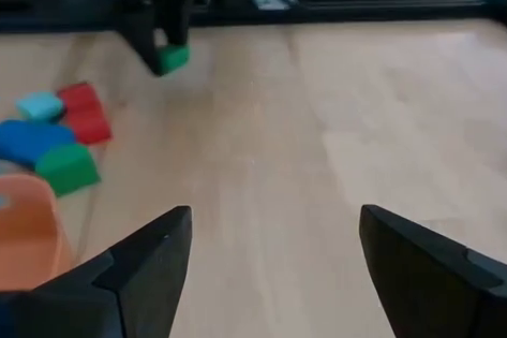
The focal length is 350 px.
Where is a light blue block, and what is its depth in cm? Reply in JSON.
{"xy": [40, 106], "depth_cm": 30.3}
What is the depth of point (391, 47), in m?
0.419
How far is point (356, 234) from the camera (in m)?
0.244
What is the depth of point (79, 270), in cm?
6.5
